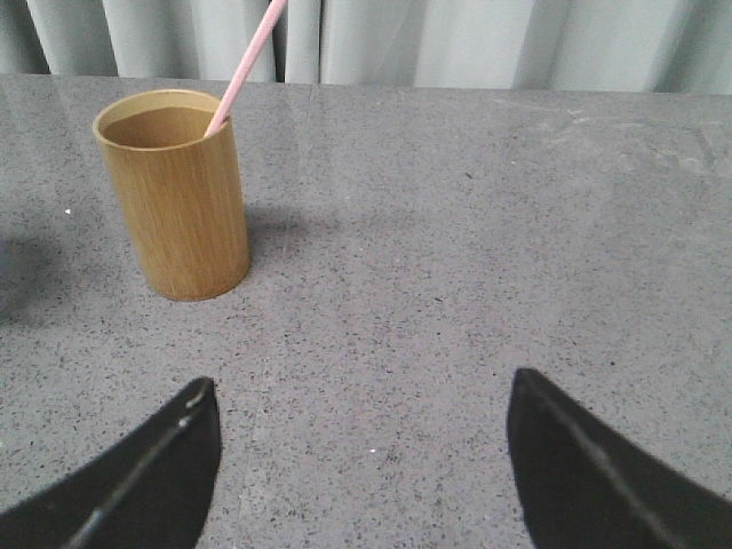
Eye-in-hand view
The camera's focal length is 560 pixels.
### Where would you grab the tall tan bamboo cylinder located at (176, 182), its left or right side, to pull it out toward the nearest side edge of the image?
left

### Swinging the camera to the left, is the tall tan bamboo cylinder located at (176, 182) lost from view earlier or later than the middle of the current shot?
later

